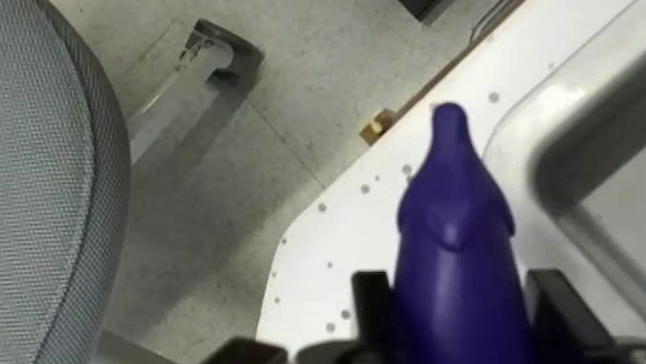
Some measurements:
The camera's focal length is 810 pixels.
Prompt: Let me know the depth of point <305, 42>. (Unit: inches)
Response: Approximately 33.3 in.

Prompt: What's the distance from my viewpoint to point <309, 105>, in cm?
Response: Approximately 84.2 cm.

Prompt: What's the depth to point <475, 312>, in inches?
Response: Approximately 5.8 in.

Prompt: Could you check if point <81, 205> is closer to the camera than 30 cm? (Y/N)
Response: N.

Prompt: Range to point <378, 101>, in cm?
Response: Approximately 81.9 cm.

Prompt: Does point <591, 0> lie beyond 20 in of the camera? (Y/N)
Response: N.

